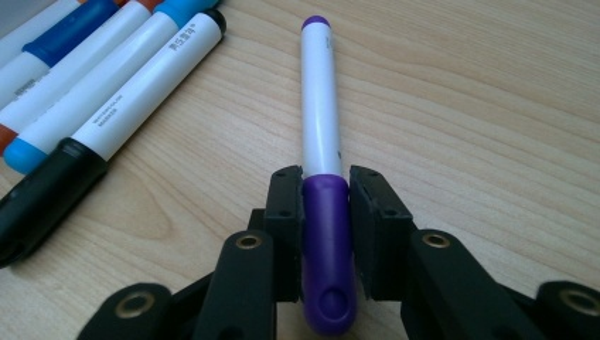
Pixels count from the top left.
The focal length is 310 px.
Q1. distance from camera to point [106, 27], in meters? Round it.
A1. 0.14 m

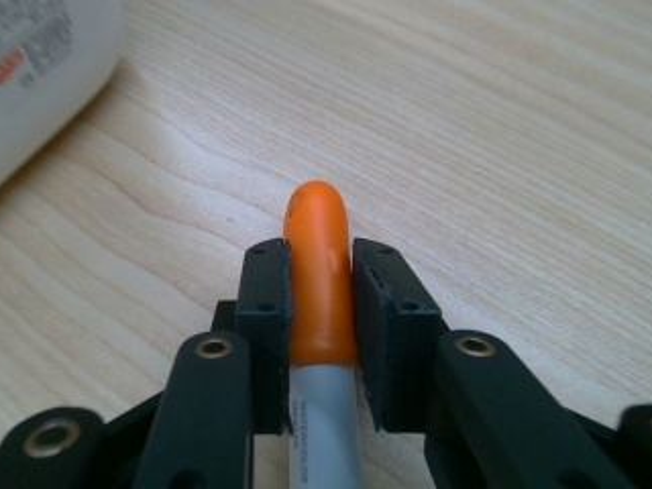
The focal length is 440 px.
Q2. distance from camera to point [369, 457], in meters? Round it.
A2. 0.09 m

